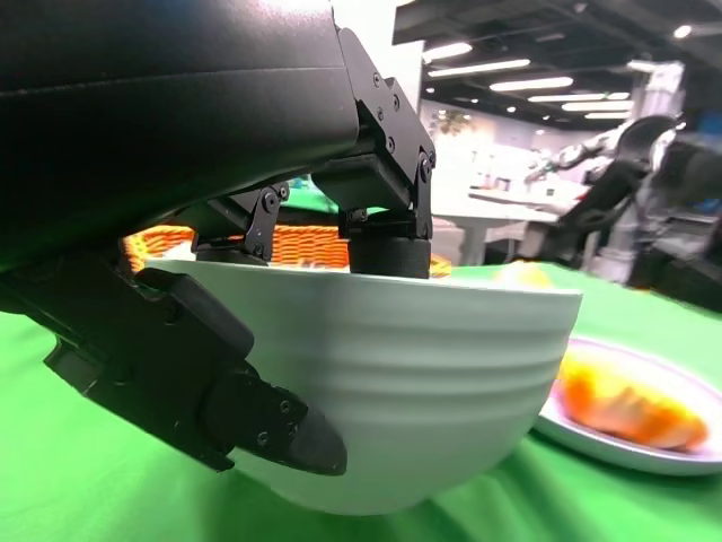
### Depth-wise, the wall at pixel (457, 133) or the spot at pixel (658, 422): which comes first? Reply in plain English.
Of the wall at pixel (457, 133) and the spot at pixel (658, 422), the lower depth value goes to the spot at pixel (658, 422).

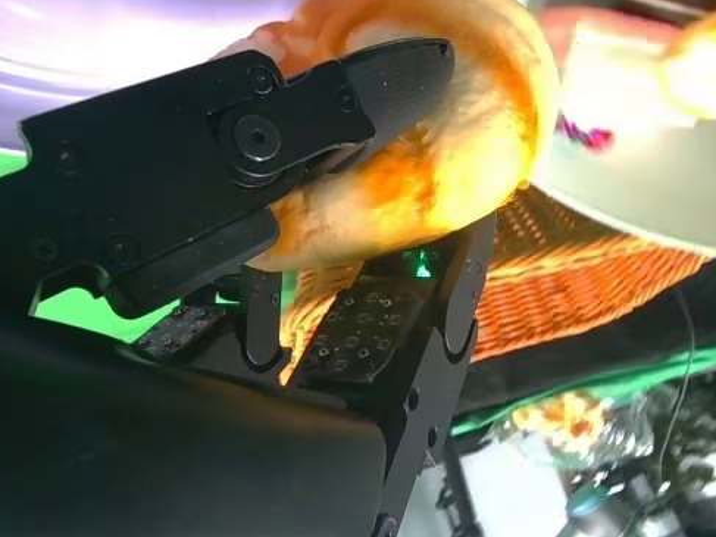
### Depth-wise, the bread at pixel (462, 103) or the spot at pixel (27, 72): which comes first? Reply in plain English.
Of the bread at pixel (462, 103) and the spot at pixel (27, 72), the lower depth value goes to the bread at pixel (462, 103).

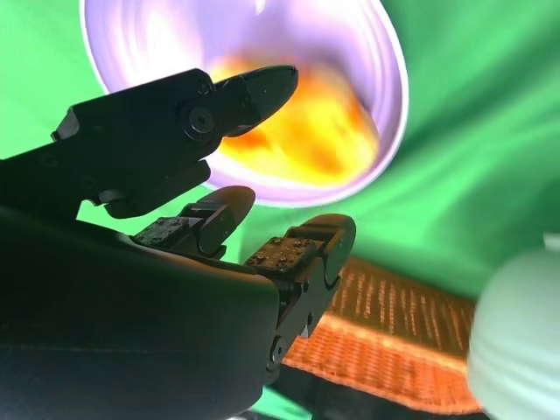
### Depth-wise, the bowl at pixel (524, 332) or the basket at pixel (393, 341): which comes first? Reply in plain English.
Of the bowl at pixel (524, 332) and the basket at pixel (393, 341), the lower depth value goes to the bowl.

